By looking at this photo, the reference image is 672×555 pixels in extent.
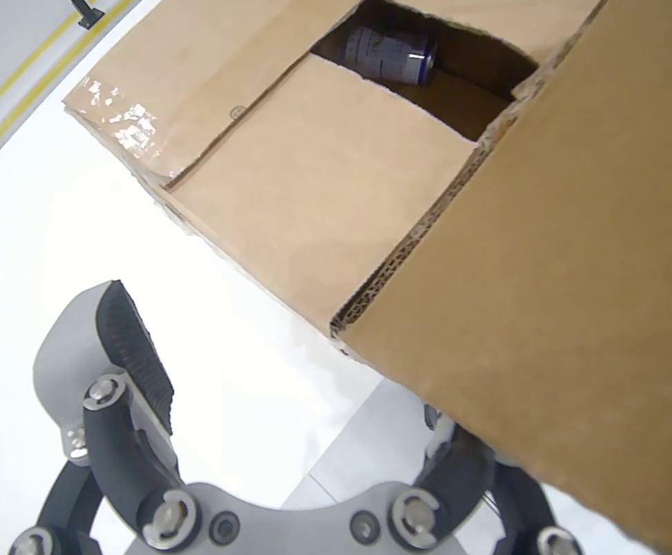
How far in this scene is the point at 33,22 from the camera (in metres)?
1.590

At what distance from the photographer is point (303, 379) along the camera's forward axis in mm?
294

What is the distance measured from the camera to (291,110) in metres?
0.171

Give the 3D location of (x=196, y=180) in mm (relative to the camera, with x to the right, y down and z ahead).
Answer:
(-72, -50, 167)

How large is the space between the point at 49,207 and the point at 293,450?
0.414 m

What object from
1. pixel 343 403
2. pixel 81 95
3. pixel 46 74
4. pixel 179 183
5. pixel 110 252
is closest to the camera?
pixel 179 183

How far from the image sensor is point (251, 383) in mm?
297

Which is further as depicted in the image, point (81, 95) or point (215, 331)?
point (215, 331)

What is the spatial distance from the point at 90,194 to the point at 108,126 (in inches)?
10.13

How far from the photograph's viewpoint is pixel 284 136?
6.58 inches

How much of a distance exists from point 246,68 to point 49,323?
0.353 m

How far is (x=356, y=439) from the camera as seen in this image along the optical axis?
0.280 metres

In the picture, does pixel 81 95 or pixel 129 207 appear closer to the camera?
pixel 81 95

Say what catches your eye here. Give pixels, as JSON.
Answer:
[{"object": "dark can", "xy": [395, 56]}]

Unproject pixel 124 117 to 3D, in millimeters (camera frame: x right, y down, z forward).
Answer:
(-122, -93, 182)

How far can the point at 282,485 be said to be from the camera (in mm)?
270

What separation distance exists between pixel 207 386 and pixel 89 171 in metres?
0.312

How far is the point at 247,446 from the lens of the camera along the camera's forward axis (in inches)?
11.09
